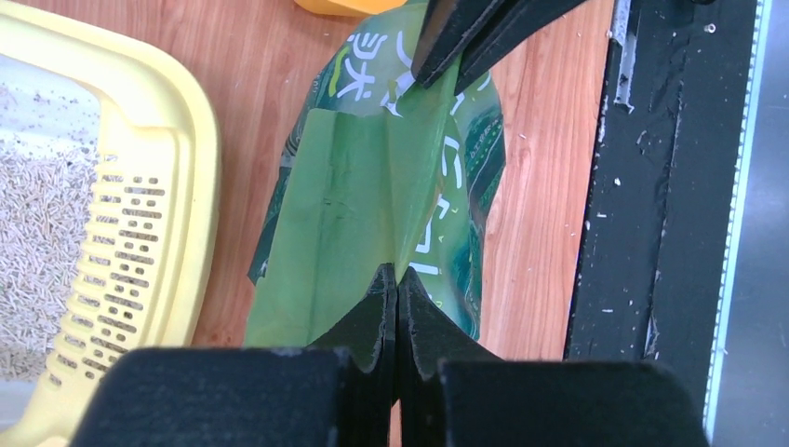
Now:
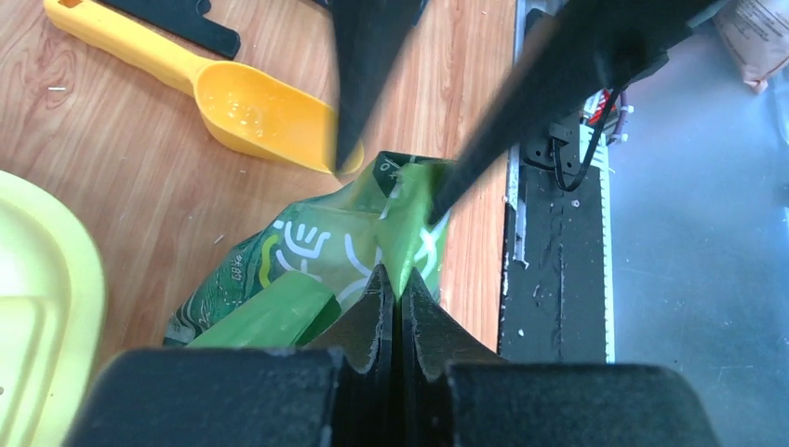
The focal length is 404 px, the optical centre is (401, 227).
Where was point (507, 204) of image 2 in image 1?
[611, 40]
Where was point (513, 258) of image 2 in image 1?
[614, 101]
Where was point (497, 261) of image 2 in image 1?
[593, 106]
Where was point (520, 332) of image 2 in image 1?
[616, 181]
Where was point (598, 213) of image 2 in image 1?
[747, 39]
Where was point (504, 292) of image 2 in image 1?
[600, 139]
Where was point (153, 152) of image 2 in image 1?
[252, 26]
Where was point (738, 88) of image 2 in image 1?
out of view
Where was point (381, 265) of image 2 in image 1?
moved
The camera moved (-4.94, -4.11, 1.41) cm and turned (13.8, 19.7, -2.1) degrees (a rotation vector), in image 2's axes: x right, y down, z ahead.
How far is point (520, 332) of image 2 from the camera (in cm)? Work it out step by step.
Same point in image 1: (616, 181)
Lens distortion: small
Corrected for the turn = (616, 181) rotated by (-13.8, -19.7, 2.1) degrees = (460, 284)
Disparity in x = 460 - 520 = -60 px
Pixels from centre = 460 - 401 = 59 px
Depth = (focal length · move right - pixels from centre · move ahead) / disparity = (404 · (-4.94) - 59 · 1.41) / (-60) = (-1995.76 - 83.19) / (-60) = -2078.95 / (-60) = 34.6 cm
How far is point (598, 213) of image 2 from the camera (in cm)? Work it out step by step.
Same point in image 1: (747, 39)
Lens distortion: small
Corrected for the turn = (747, 39) rotated by (-13.8, -19.7, 2.1) degrees = (545, 178)
Disparity in x = 545 - 598 = -53 px
Pixels from centre = 545 - 401 = 144 px
Depth = (focal length · move right - pixels from centre · move ahead) / disparity = (404 · (-4.94) - 144 · 1.41) / (-53) = (-1995.76 - 203.04) / (-53) = -2198.8 / (-53) = 41.5 cm
